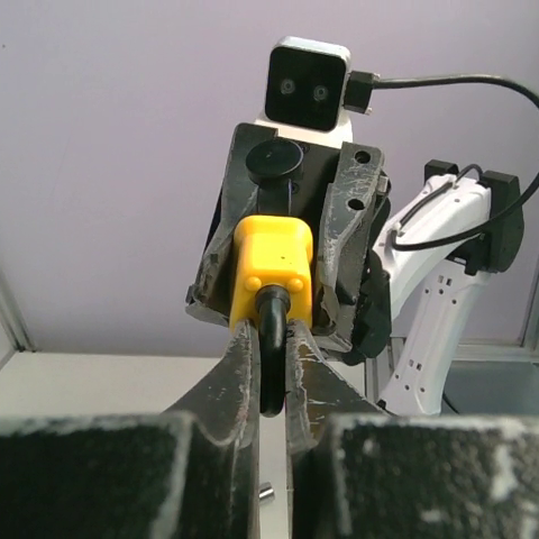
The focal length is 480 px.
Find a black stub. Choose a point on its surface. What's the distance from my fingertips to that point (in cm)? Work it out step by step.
Where the fingertips would meet: pixel (277, 329), depth: about 14.9 cm
Black stub: pixel (274, 157), depth: about 21.1 cm
Forward = object depth - fingertip depth = 21.1 - 14.9 = 6.2 cm
Right of the fingertips: about -0.2 cm
Down from the fingertips: about -6.7 cm
Total distance = sqrt(forward^2 + right^2 + down^2) = sqrt(6.2^2 + (-0.2)^2 + (-6.7)^2) = 9.1 cm
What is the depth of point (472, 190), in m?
0.468
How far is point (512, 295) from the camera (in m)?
0.818
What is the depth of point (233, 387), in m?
0.091
